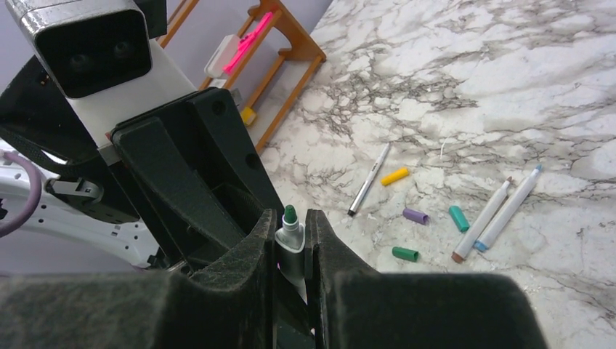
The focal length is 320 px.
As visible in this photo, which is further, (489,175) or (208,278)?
(489,175)

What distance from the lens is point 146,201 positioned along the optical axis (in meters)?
0.168

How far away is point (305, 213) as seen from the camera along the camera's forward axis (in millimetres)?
538

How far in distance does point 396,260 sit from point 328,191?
0.572ft

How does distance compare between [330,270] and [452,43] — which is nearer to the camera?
[330,270]

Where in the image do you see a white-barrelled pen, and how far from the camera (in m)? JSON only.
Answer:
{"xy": [289, 238], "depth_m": 0.118}

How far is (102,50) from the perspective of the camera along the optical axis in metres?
0.133

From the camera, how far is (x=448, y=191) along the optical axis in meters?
0.393

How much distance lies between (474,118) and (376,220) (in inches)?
7.48

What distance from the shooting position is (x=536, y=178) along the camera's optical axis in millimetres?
332

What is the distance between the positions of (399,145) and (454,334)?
18.42 inches

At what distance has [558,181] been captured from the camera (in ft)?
1.054

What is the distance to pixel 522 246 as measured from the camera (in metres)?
0.315

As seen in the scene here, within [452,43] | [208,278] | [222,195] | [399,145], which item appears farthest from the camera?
[452,43]

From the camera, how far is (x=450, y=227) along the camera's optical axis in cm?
37.0

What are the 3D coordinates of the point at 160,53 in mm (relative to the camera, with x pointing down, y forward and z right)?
(-64, 162, -78)

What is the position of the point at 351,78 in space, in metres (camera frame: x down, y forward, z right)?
(-0.201, 0.641, 0.083)

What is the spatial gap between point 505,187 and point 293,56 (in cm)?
62.2
